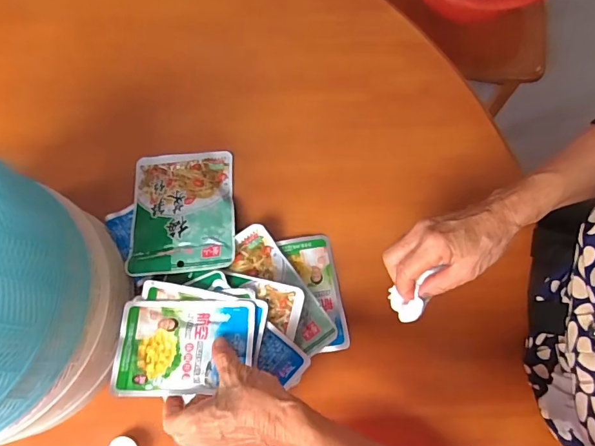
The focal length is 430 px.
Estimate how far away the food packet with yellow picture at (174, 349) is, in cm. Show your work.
Edge pixels: (117, 349), (253, 349)
Physical span ≈ 13.1 cm
Apparent span = 253 - 117 = 136 px
Distance from the camera = focal length × physical span / apparent span = 430 × 13.1 / 136 = 41.4 cm
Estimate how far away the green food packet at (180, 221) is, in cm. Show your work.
Edge pixels: (180, 154), (180, 273)
Physical span ≈ 13.3 cm
Apparent span = 273 - 154 = 119 px
Distance from the camera = focal length × physical span / apparent span = 430 × 13.3 / 119 = 48.1 cm
